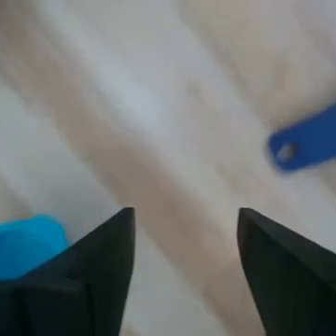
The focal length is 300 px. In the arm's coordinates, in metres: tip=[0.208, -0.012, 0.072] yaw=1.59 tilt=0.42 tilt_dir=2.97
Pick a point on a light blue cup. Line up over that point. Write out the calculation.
Light blue cup: pixel (7, 248)
Going straight down, the gripper lands at: (166, 207)
Offset right in the picture ≈ -0.081 m
Offset up in the picture ≈ -0.017 m
Picture right, in the arm's axes = (cos(yaw), sin(yaw)) = (cos(1.59), sin(1.59)) = (-0.019, 1.000)
Picture up, in the arm's axes = (-sin(yaw), cos(yaw)) = (-1.000, -0.019)
Move = offset right × picture right + offset up × picture up = -0.081 × (-0.019, 1.000) + (-0.017) × (-1.000, -0.019) = (0.019, -0.081) m
Goal = tip + move = (0.208, -0.012) + (0.019, -0.081) = (0.227, -0.093) m
Length of the move = √(0.019² + (-0.081)²) = 0.083 m
Lined up before the move (within 0.02 m)? 0.083 ≥ 0.02, so no
